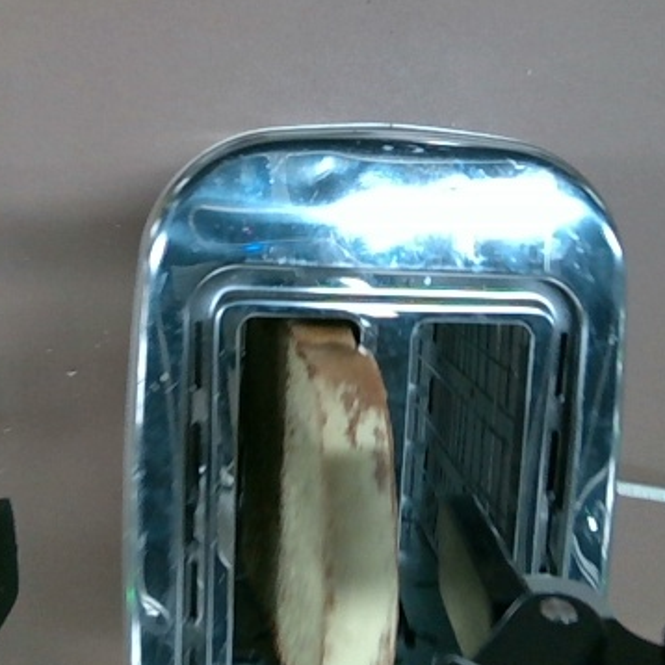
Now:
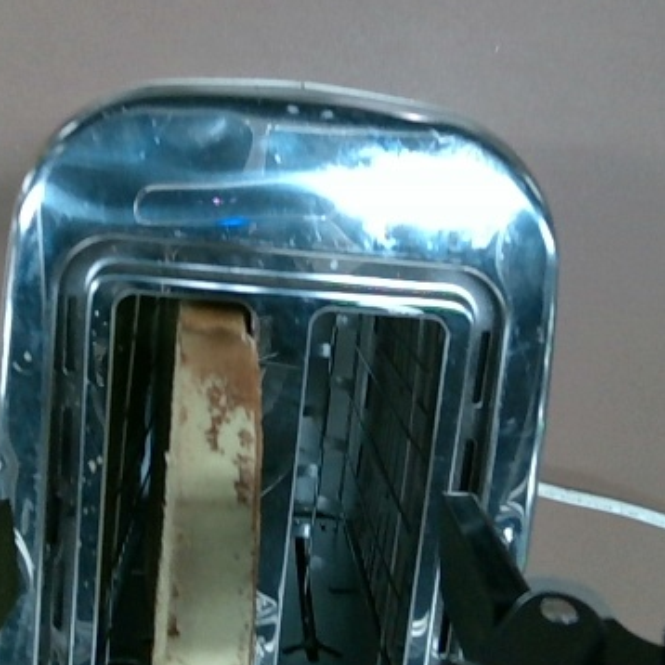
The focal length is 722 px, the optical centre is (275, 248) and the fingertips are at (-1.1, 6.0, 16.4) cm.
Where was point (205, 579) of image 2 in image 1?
[356, 556]
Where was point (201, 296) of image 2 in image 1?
[313, 315]
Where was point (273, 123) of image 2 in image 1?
[372, 160]
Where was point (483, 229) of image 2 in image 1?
[559, 242]
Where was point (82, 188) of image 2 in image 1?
[208, 226]
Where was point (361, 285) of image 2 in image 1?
[452, 297]
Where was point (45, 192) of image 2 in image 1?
[174, 231]
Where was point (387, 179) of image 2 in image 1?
[473, 203]
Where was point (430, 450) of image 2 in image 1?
[521, 441]
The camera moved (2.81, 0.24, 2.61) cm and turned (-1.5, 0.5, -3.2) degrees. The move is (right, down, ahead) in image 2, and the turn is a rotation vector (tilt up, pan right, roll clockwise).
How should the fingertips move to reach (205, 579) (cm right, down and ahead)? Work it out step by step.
Same point in image 1: (356, 556)
Lens distortion: small
Corrected for the turn = (356, 556) rotated by (1.5, -0.5, 3.2) degrees = (332, 537)
Parallax in x = 332 − 205 = 127 px
Pixels from centre = 332 − 275 = 57 px
Depth = (focal length × move right − pixels from centre × move ahead) / parallax = (722 × 2.81 − 57 × 2.61) / 127 = (2028.82 − 148.77) / 127 = 1880.05 / 127 = 14.8 cm
Right of the camera = (x − centre x) × depth / focal length = (205 − 275) × 14.8 / 722 = -1.4 cm
Down from the camera = (y − centre y) × depth / focal length = (579 − 248) × 14.8 / 722 = 6.8 cm
From the fingertips = (right, down, depth) − fingertips = (-1.4, 6.8, 14.8) − (-1.1, 6.0, 16.4) = (-0.3, 0.8, -1.6) cm
Would closing now pinch that exact spot? yes
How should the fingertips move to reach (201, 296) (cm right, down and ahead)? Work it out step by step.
Same point in image 1: (313, 315)
Lens distortion: small
Corrected for the turn = (313, 315) rotated by (1.5, -0.5, 3.2) degrees = (303, 298)
Parallax in x = 303 − 201 = 102 px
Pixels from centre = 303 − 275 = 28 px
Depth = (focal length × move right − pixels from centre × move ahead) / parallax = (722 × 2.81 − 28 × 2.61) / 102 = (2028.82 − 73.08) / 102 = 1955.74 / 102 = 19.2 cm
Right of the camera = (x − centre x) × depth / focal length = (201 − 275) × 19.2 / 722 = -2.0 cm
Down from the camera = (y − centre y) × depth / focal length = (296 − 248) × 19.2 / 722 = 1.3 cm
From the fingertips = (right, down, depth) − fingertips = (-2.0, 1.3, 19.2) − (-1.1, 6.0, 16.4) = (-0.9, -4.7, 2.8) cm
Would closing now pinch that exact spot? no
